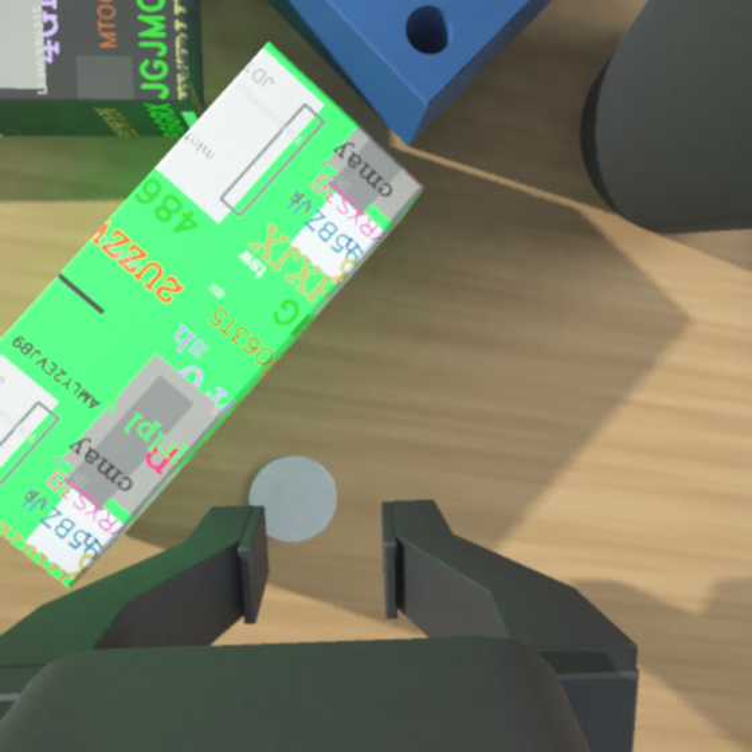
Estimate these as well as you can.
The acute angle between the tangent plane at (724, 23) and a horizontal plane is 82°.
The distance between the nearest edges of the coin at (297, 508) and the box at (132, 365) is 17 mm.
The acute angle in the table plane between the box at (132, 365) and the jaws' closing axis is 47°.
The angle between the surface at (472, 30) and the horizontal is 0°.
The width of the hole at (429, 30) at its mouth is 11 mm.
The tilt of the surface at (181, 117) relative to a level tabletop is 90°.
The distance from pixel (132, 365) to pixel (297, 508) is 67 mm.
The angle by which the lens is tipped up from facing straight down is 6°.
